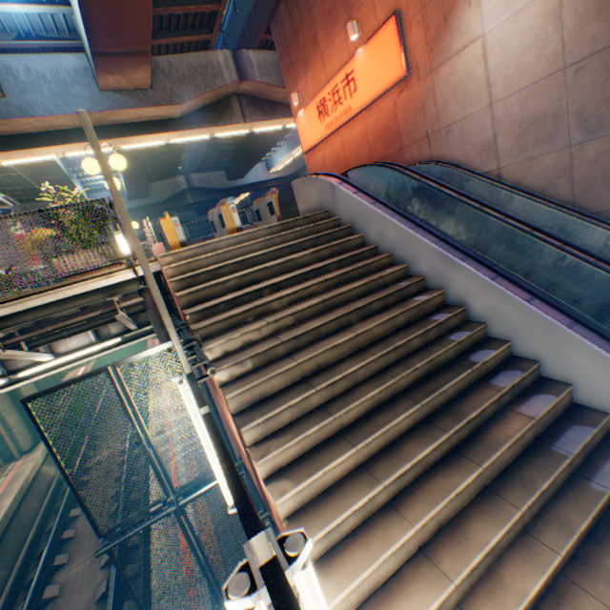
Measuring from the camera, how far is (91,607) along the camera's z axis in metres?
7.42

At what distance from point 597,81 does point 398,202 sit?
416 centimetres

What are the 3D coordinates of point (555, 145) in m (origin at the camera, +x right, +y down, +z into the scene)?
(5.57, -3.55, 6.79)

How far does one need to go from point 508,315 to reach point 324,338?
2713 millimetres

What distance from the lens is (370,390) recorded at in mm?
3924

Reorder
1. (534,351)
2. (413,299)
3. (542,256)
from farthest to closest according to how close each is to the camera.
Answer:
1. (542,256)
2. (413,299)
3. (534,351)

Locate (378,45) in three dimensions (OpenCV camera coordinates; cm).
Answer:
(227, -800, 939)

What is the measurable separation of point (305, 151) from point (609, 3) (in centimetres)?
1088

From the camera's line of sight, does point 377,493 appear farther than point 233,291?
No

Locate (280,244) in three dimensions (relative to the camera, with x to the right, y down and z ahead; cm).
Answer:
(-52, -130, 655)

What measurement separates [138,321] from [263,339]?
4984mm

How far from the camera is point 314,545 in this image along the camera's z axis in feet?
9.22

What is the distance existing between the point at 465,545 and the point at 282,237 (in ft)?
18.4

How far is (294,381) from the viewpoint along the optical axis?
4141mm

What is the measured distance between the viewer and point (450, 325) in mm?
4949

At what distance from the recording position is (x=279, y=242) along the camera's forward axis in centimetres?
654

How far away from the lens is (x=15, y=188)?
24516 millimetres

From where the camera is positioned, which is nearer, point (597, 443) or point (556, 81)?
point (597, 443)

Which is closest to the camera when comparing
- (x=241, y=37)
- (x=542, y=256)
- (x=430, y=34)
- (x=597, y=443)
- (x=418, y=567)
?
(x=418, y=567)

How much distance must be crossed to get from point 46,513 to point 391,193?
53.3 ft

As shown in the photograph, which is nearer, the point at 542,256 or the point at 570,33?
the point at 542,256

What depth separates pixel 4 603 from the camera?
26.1 feet

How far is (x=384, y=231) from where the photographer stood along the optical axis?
604 centimetres
